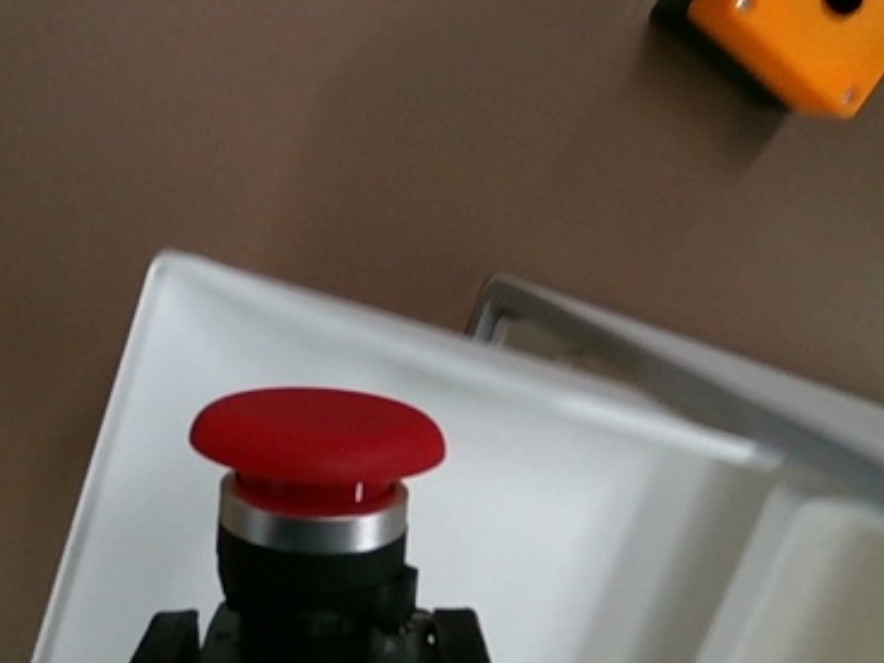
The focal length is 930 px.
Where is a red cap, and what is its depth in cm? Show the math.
Position in the image: (318, 452)
Edges: (198, 451), (443, 451)
Size in pixels = 443 - 198 = 245 px
Physical size ≈ 3.6 cm
Distance = focal length · physical size / size in pixels = 930 · 3.6 / 245 = 13.7 cm
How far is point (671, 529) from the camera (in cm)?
28.6
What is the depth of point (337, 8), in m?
0.39
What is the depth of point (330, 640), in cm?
13.6
